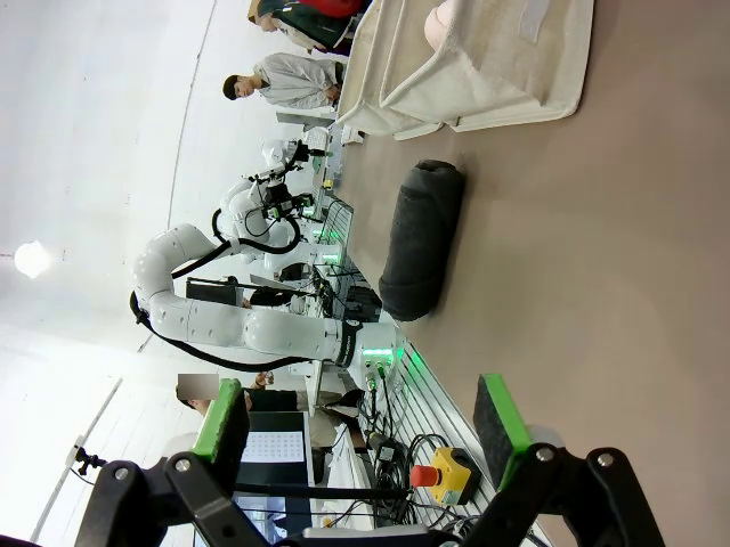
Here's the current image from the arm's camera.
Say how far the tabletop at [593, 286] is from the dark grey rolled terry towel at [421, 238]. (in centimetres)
They're about 25.7 cm apart.
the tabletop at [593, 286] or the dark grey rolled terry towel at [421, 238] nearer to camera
The tabletop is in front.
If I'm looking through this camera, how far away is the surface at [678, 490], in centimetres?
Close to 16.9 cm.
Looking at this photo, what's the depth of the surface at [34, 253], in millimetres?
I'd say 3512 mm.
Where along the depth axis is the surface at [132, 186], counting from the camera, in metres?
Its depth is about 3.737 m.
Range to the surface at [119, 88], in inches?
Depth: 136.6 in.
